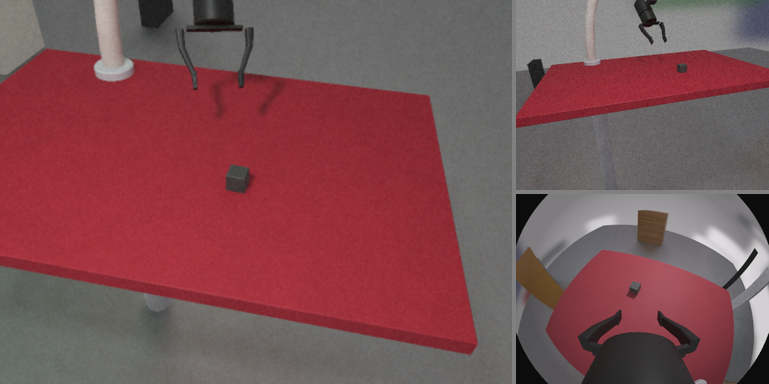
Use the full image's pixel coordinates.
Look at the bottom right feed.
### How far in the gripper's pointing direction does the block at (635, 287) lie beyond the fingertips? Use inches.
The axial distance from the jaws to the block at (635, 287) is 5.6 in.

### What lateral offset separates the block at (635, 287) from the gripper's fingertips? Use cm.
The lateral offset of the block at (635, 287) from the gripper fingertips is 1.7 cm to the left.

